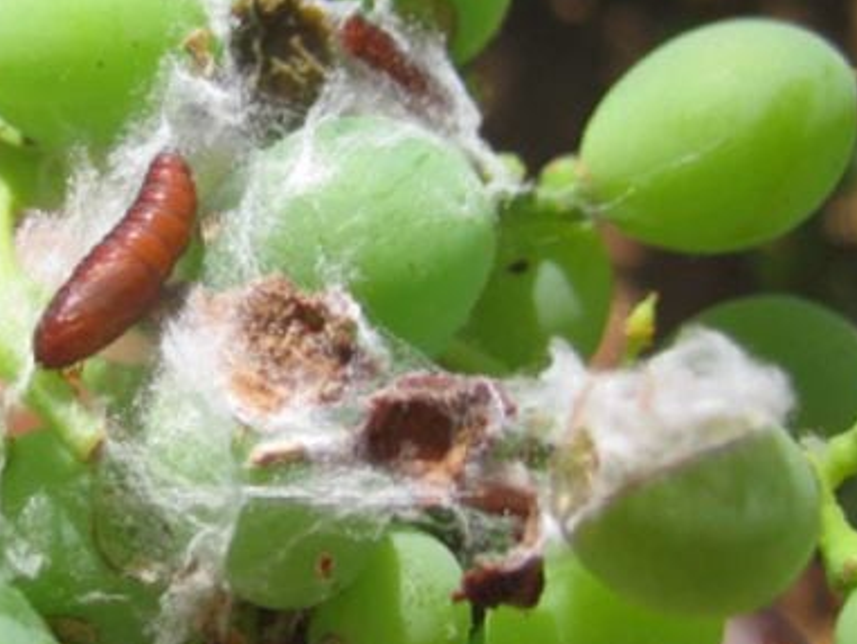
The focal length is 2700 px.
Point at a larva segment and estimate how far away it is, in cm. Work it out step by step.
Location: (122, 269)
Endpoints: (48, 368), (190, 167)
Size in the image = √((190 - 48)² + (368 - 167)²) = 246 px
Real size ≈ 1.2 cm
Distance = focal length × real size / size in the image = 2700 × 1.2 / 246 = 13.2 cm
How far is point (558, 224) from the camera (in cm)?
15.0
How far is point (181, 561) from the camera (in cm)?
13.2
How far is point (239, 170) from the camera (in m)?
0.14
